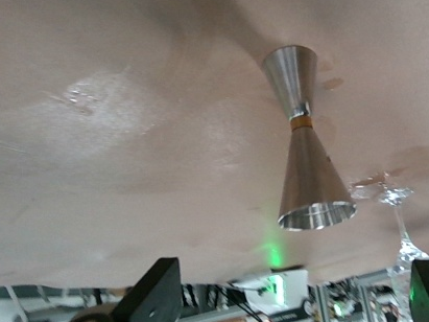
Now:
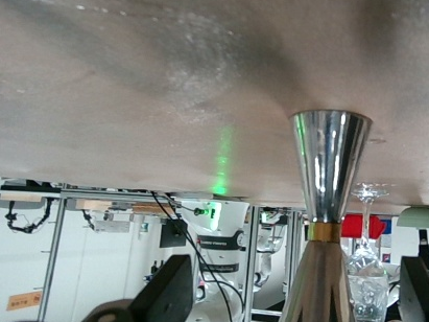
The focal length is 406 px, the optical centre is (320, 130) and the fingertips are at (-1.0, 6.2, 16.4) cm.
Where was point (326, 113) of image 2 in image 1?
[281, 50]
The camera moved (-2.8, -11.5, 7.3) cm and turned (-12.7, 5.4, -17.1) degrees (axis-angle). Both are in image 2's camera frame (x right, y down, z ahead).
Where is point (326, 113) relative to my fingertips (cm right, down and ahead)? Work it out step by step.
Same point in image 1: (281, 50)
Lens distortion: small
Corrected for the turn = (281, 50) rotated by (12.7, -5.4, 17.1) degrees = (280, -65)
Shift in y = -65 - 113 = -178 px
Pixels from centre = -65 - 130 = -195 px
Depth = (focal length × move down - pixels from centre × move ahead) / shift = (406 × (-11.5) - (-195) × 7.3) / (-178) = (-4669 - (-1423.5)) / (-178) = -3245.5 / (-178) = 18.2 cm
Right of the camera = (x - centre x) × depth / focal length = (326 - 320) × 18.2 / 406 = 0.3 cm
Down from the camera = (y - centre y) × depth / focal length = (113 - 130) × 18.2 / 406 = -0.8 cm
Offset = (right, down, depth) - fingertips = (0.3, -0.8, 18.2) - (-1.0, 6.2, 16.4) = (1.3, -7.0, 1.8) cm
Is that point where the fingertips would close? no
